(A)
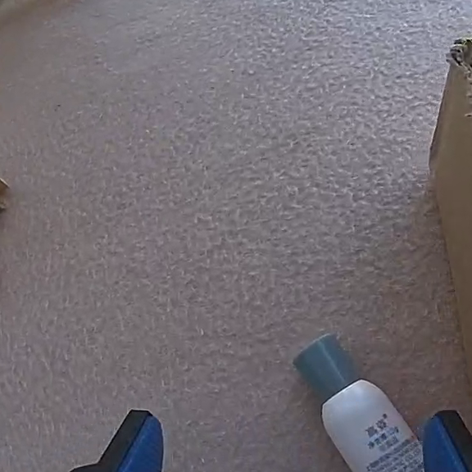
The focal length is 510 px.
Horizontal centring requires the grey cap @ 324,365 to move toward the left.
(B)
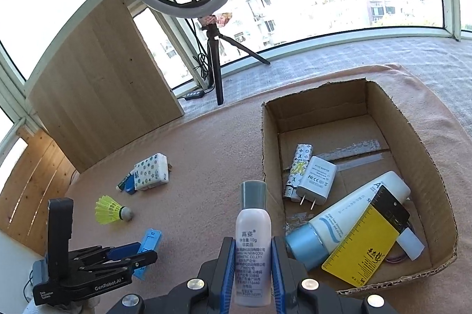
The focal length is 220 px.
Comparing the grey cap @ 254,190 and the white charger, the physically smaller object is the grey cap.
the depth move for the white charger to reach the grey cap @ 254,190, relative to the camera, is closer
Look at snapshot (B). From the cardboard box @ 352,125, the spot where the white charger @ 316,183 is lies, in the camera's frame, 7.9 centimeters to the left, 8.8 centimeters down and 5.5 centimeters back.
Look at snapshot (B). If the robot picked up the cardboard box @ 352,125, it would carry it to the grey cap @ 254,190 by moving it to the left in the frame.
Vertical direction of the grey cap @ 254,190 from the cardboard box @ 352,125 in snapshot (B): down
